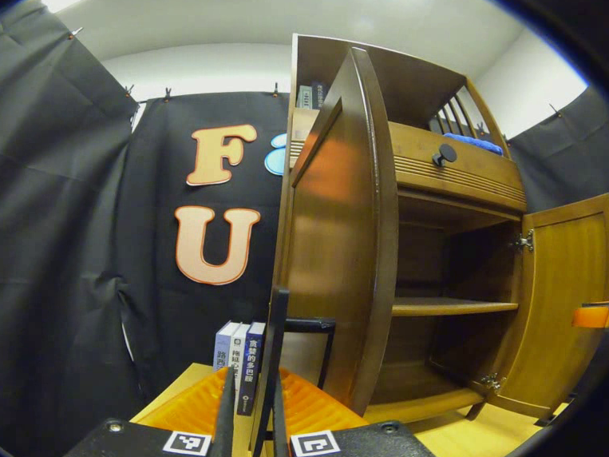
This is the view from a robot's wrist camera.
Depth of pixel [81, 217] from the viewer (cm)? ~62.7 cm
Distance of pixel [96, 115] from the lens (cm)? ~65.8 cm
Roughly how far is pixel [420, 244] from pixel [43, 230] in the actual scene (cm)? ~117.4 cm
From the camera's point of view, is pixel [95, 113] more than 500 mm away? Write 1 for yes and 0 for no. 1
